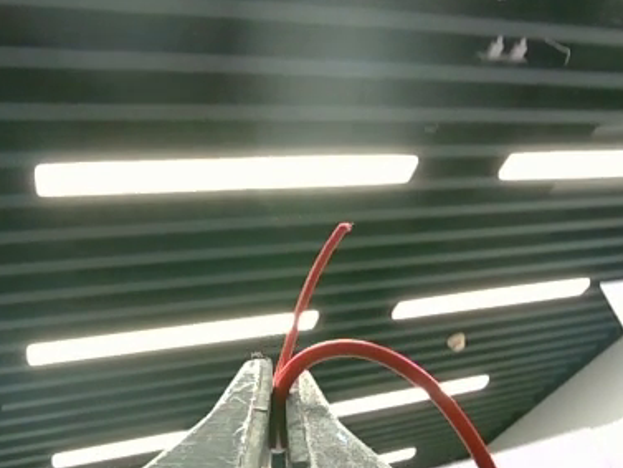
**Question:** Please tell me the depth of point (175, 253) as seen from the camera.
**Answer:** Looks like 212.2 centimeters.

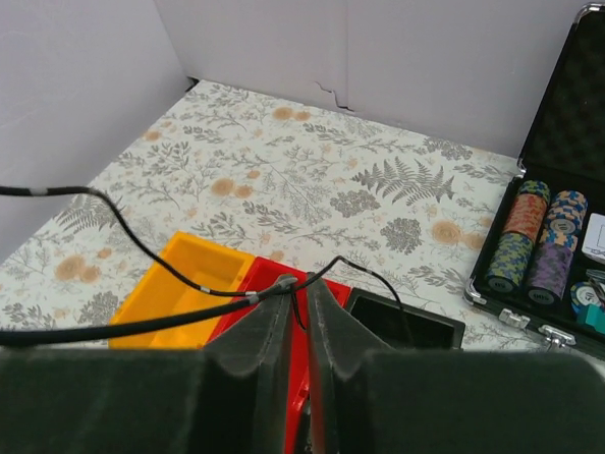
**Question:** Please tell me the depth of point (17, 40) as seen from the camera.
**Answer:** Looks like 60.2 centimeters.

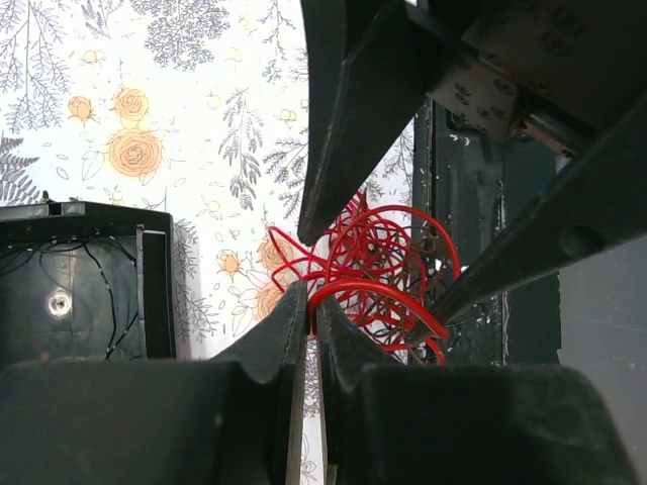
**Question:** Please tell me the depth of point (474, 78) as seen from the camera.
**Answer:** Looks like 12.1 centimeters.

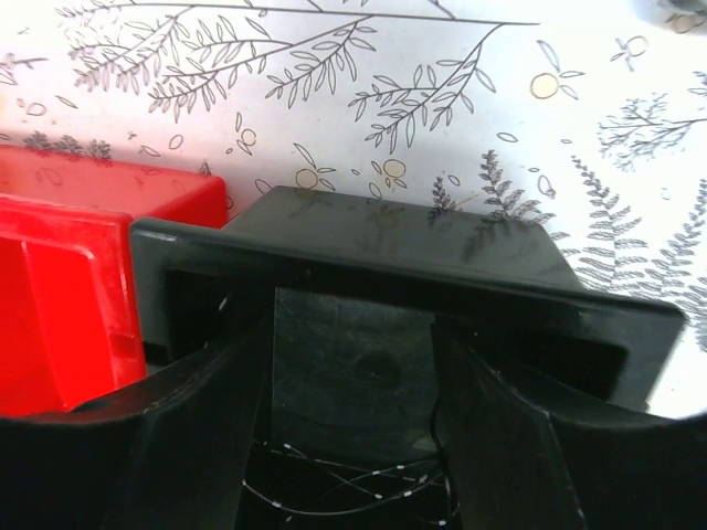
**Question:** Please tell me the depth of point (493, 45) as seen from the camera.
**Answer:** Looks like 13.8 centimeters.

